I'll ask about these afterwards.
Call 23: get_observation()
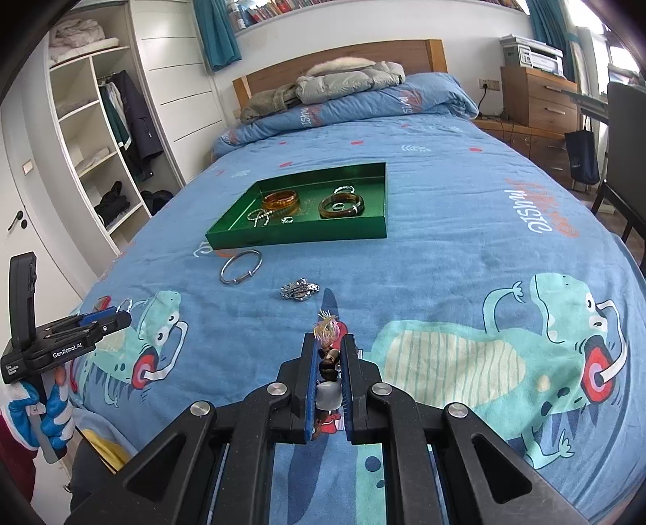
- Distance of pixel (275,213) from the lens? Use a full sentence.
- The estimated depth of pixel (275,213) from the camera is 17.7 inches.
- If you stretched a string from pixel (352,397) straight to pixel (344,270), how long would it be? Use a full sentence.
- A string stretched from pixel (352,397) to pixel (344,270) would measure 8.8 inches.
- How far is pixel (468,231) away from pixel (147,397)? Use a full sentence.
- The distance separating pixel (468,231) and pixel (147,397) is roughly 18.8 inches.
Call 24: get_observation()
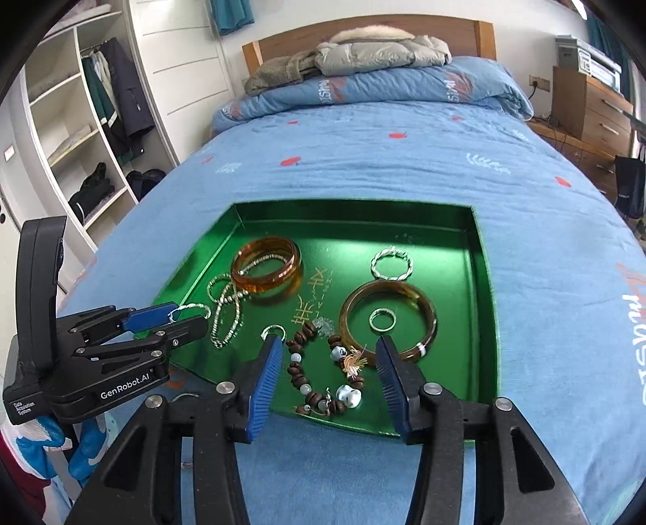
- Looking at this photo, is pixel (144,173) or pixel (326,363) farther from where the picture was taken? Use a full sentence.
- Of pixel (144,173) and pixel (326,363), the more remote from the camera is pixel (144,173).
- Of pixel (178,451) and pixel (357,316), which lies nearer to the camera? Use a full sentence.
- Between pixel (178,451) and pixel (357,316), the one closer to the camera is pixel (178,451).
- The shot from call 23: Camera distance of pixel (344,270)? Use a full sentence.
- The distance from the camera to pixel (344,270) comes out to 11.6 inches.
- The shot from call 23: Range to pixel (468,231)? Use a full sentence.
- The distance from the camera to pixel (468,231) is 11.7 inches.
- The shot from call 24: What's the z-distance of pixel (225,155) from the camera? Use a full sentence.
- From the look of it, pixel (225,155) is 25.1 inches from the camera.
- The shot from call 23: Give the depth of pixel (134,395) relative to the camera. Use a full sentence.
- Pixel (134,395) appears at a camera distance of 9.0 inches.
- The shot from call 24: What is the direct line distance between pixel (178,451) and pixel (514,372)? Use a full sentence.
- The estimated distance from pixel (514,372) to pixel (178,451) is 8.1 inches.
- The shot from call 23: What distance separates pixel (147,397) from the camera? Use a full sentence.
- The distance from the camera to pixel (147,397) is 8.9 inches.
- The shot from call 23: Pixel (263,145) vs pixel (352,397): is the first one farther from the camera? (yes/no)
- yes
